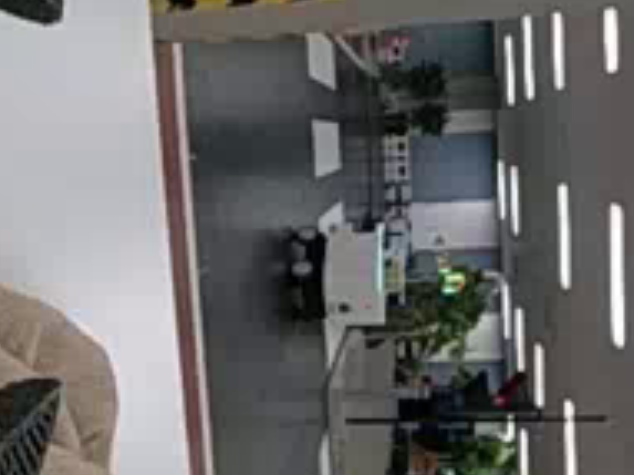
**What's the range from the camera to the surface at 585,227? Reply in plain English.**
The surface at 585,227 sits 736.9 cm from the camera.

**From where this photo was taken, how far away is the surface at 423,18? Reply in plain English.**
From the viewpoint of this photo, the surface at 423,18 is 260.6 cm away.

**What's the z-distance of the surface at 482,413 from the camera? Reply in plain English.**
Seen from the camera, the surface at 482,413 lies at a depth of 665.6 cm.

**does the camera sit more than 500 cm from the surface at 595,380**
yes

